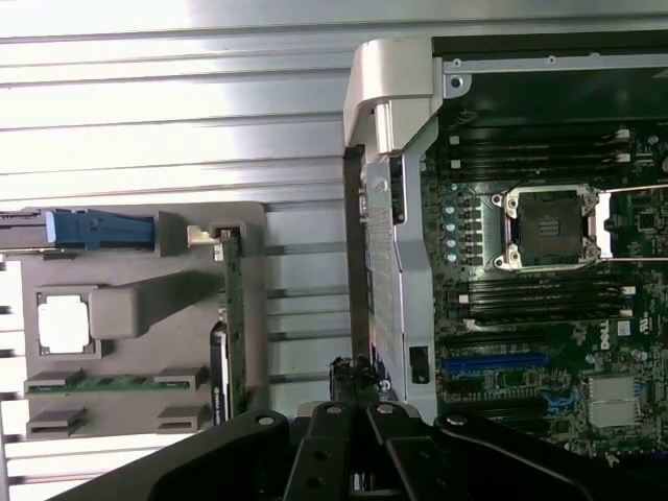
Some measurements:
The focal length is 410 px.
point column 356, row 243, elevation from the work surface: 16 mm
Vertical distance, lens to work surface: 377 mm
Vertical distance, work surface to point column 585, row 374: 15 mm
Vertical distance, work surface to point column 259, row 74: 0 mm
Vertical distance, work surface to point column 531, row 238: 17 mm
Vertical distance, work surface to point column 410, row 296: 167 mm
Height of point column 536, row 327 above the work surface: 16 mm
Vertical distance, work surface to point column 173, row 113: 0 mm
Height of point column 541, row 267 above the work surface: 17 mm
